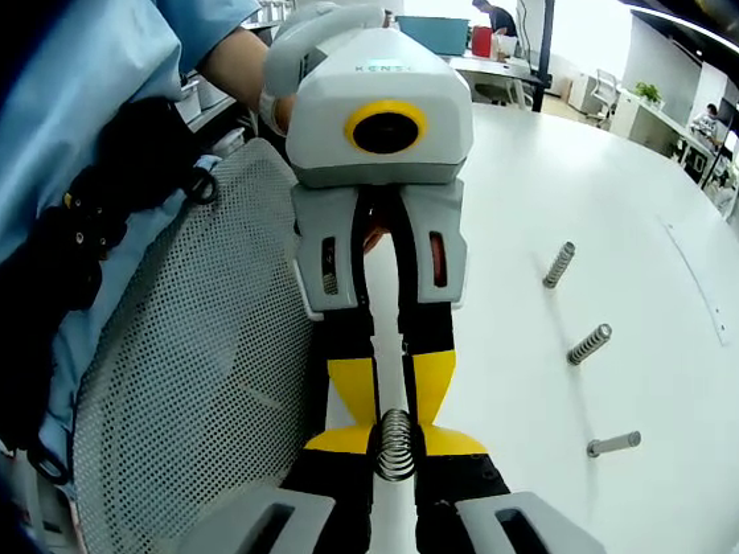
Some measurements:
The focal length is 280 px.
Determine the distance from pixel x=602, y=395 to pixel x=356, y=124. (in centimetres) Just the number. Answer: 28.7
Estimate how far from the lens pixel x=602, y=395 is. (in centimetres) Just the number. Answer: 17.6
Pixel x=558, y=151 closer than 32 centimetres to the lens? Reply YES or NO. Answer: NO
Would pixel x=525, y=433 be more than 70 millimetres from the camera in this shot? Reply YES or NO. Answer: YES
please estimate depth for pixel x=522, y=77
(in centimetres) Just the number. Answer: 65.7
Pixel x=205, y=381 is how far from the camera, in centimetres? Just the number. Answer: 17.0
